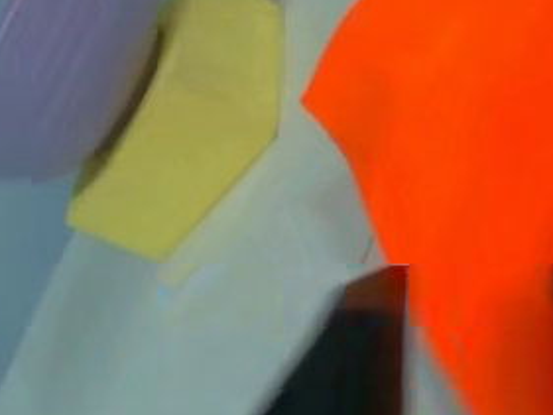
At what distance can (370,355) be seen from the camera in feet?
0.245

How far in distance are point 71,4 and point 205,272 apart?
113mm

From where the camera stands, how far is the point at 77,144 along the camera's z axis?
0.328 meters

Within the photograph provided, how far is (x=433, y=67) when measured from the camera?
0.575 feet

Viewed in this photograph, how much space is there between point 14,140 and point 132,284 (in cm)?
11.1

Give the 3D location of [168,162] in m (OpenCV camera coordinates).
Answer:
(-0.044, -0.019, 0.342)

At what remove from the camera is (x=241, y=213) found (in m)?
0.322

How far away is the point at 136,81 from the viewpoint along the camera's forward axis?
13.00 inches

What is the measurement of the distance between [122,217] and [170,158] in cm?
4.5

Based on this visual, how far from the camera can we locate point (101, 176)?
350mm

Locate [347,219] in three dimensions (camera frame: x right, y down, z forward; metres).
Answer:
(0.022, 0.004, 0.242)

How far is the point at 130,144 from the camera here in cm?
33.6

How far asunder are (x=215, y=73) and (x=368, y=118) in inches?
5.78

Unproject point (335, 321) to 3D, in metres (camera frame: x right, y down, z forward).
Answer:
(0.006, 0.012, 0.082)

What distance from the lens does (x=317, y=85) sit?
0.230 metres

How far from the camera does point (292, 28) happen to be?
367 mm
